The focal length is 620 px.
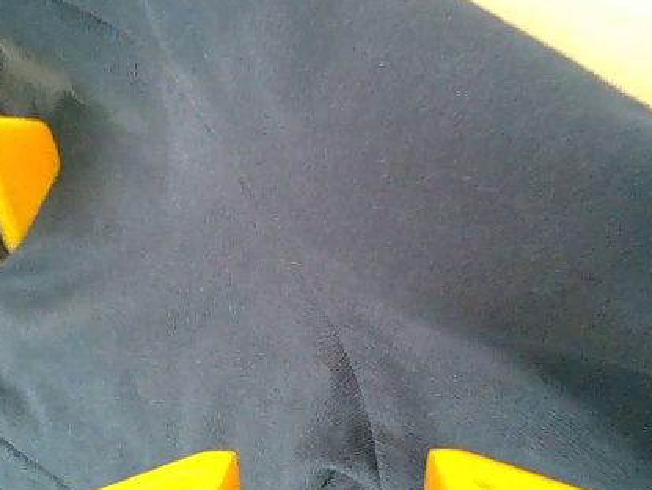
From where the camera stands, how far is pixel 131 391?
197mm

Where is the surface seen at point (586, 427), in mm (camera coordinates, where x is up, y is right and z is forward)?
(-34, 49, 116)

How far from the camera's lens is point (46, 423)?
0.225 metres

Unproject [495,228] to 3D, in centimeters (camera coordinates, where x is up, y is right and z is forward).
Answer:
(0.3, 3.4, 12.5)

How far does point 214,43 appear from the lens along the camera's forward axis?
0.539 ft

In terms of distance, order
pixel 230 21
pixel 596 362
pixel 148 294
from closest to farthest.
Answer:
pixel 596 362, pixel 230 21, pixel 148 294

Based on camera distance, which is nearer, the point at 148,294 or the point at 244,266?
the point at 244,266

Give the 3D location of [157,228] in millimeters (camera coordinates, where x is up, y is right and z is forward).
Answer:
(5, -50, 184)

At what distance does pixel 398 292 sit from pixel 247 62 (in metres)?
0.072

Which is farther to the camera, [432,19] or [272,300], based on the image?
[272,300]

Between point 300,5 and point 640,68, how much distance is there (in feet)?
0.258

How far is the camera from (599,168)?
0.371 feet

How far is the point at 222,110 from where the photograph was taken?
0.167 metres

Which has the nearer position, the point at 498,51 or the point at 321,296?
the point at 498,51

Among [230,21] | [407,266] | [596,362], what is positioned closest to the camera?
[596,362]

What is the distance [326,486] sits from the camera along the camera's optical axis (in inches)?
6.09

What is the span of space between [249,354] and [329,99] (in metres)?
0.071

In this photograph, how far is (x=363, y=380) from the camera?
14.6 cm

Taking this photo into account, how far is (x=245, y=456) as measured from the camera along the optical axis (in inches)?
6.64

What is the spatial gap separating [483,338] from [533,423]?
1.9 cm

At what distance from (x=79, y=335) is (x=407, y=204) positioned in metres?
0.131

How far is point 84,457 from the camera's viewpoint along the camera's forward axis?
0.214 meters

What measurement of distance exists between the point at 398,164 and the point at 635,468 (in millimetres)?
76
